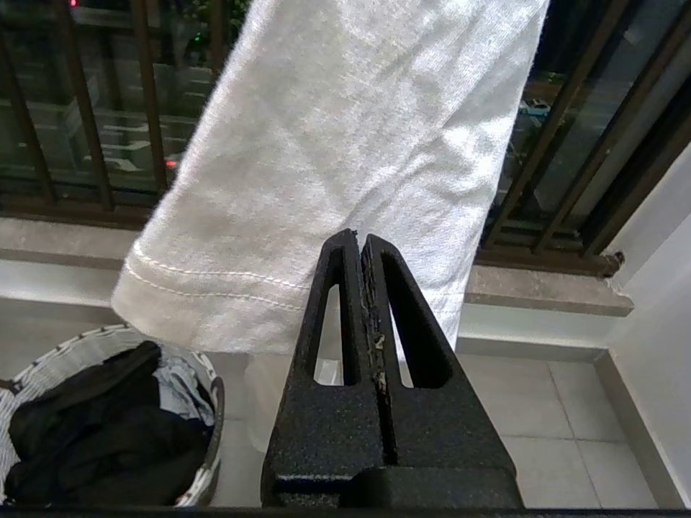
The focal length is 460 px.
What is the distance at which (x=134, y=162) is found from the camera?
3.183ft

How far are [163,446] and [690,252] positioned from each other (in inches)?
43.95

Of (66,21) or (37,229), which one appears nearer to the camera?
(66,21)

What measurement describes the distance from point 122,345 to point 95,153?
0.401 metres

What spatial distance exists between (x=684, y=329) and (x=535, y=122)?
576mm

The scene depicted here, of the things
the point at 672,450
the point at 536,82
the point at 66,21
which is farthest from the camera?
the point at 672,450

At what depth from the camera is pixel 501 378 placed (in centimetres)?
125.8

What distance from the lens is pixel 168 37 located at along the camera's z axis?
78.9cm

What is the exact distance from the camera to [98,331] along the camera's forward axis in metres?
0.792

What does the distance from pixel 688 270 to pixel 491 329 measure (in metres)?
0.445

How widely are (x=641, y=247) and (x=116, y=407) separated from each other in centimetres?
114.6

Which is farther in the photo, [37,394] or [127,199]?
[127,199]

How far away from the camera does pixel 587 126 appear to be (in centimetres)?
96.1

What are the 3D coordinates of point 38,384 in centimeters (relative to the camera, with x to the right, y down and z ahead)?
(-51.6, 21.2, 74.9)

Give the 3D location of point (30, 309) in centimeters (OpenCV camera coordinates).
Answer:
(-80.2, 13.0, 113.6)

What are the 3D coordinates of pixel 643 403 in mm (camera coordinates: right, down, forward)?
(723, 351, 1154)

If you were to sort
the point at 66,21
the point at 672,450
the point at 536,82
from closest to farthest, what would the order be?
the point at 66,21 → the point at 536,82 → the point at 672,450

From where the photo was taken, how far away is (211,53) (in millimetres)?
803

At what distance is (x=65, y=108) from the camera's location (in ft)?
2.861

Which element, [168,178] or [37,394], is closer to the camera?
[37,394]

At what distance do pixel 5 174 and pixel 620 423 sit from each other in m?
1.589

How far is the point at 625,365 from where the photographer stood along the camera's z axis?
1.222 meters

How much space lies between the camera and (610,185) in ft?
3.598
